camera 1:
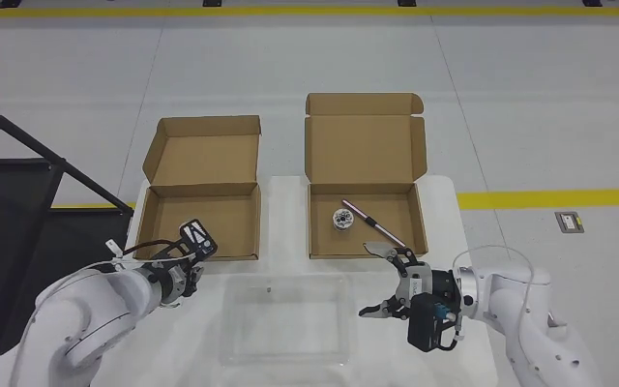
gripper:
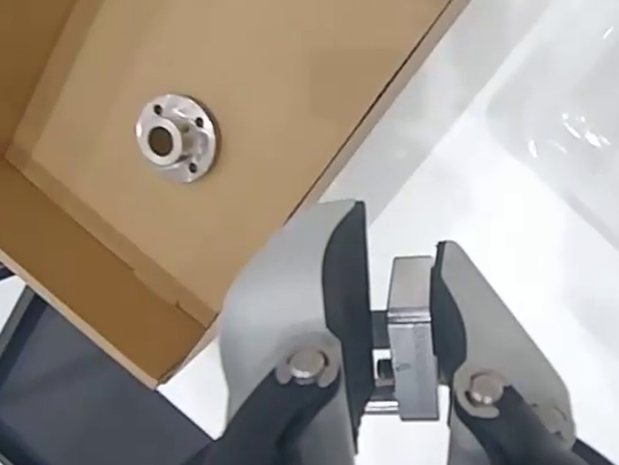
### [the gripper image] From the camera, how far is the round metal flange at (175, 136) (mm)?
349 mm from the camera.

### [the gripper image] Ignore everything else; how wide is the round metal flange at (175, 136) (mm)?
The round metal flange at (175, 136): about 59 mm.

